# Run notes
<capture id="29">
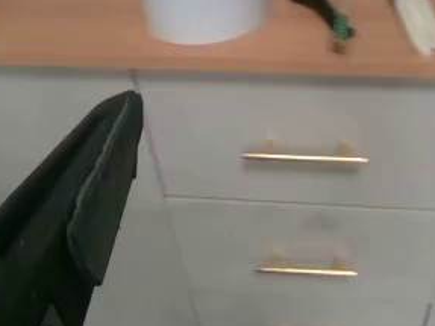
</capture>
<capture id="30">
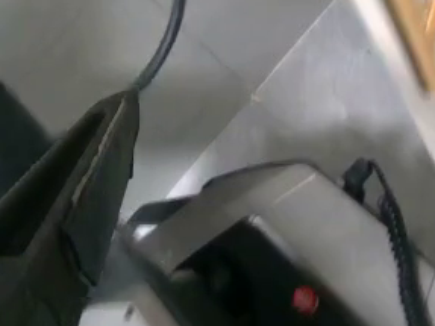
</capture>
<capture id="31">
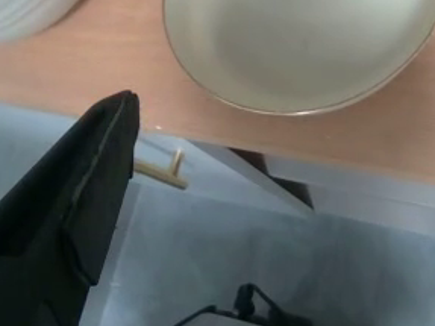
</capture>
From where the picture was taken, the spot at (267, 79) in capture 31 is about 0.26 meters away.
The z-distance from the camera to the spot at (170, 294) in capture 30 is 0.59 meters.
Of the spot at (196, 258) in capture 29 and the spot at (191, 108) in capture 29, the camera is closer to the spot at (191, 108) in capture 29.
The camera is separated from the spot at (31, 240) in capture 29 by 0.09 meters.
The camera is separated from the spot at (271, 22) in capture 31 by 0.27 meters.
